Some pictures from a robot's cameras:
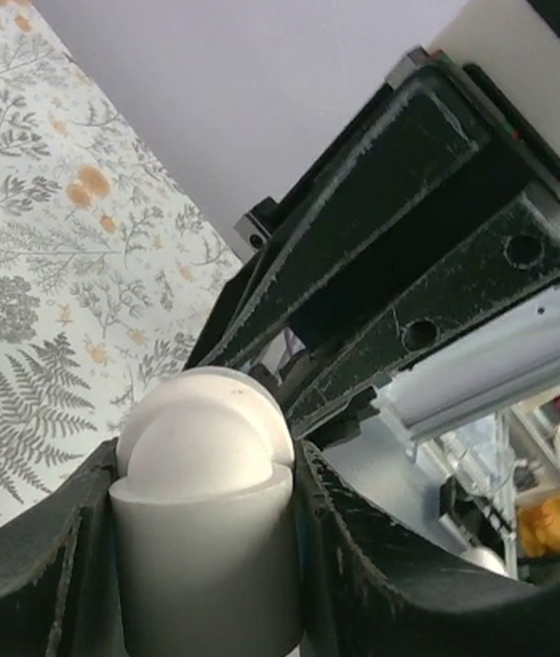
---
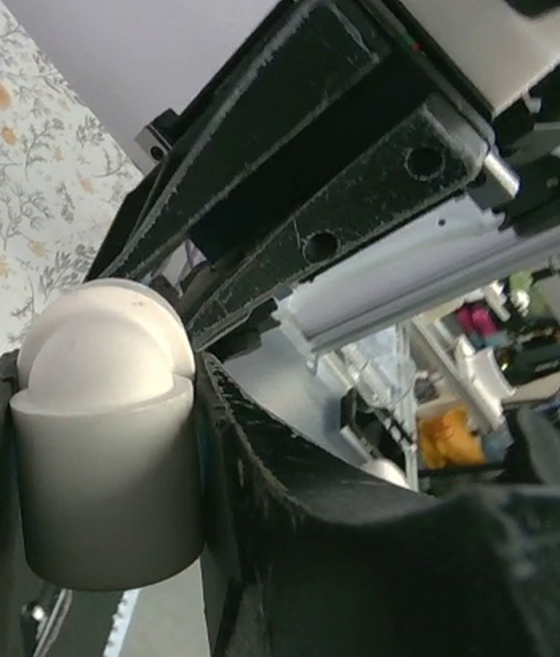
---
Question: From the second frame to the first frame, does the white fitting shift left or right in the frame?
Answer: Right

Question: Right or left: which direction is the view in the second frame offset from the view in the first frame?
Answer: Right

